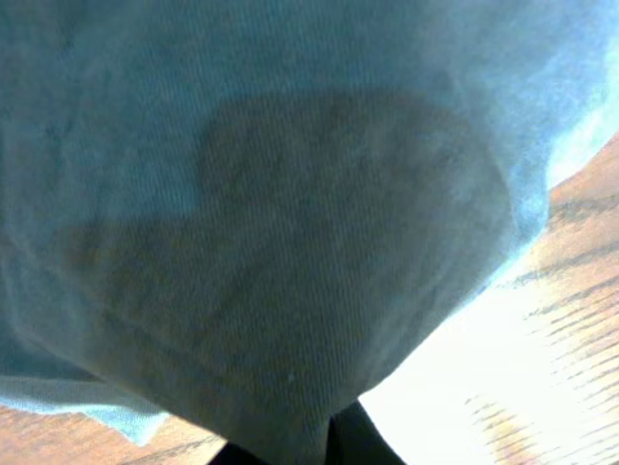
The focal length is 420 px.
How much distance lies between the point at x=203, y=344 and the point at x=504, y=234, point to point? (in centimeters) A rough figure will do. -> 7 centimeters
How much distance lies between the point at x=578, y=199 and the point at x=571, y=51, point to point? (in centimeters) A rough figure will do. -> 4 centimeters
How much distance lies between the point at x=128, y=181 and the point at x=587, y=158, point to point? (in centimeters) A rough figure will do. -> 10 centimeters
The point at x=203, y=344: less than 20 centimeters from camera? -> Yep
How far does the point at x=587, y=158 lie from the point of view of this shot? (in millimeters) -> 93 millimeters
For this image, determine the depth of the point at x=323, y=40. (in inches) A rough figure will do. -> 3 inches
